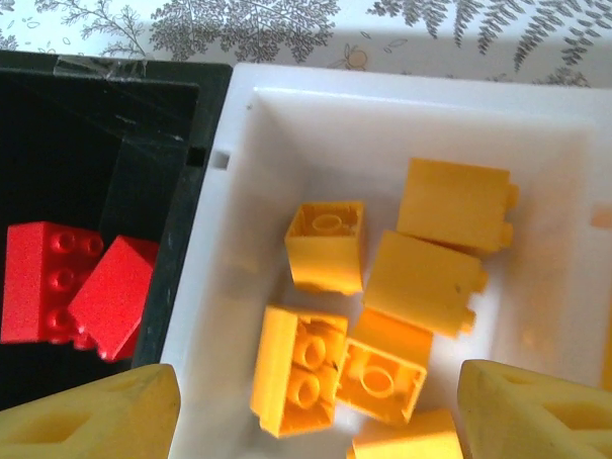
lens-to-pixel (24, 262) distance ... 6.4 inches.
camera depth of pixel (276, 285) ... 7.3 inches.
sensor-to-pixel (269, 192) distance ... 6.2 inches.
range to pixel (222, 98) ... 5.3 inches.
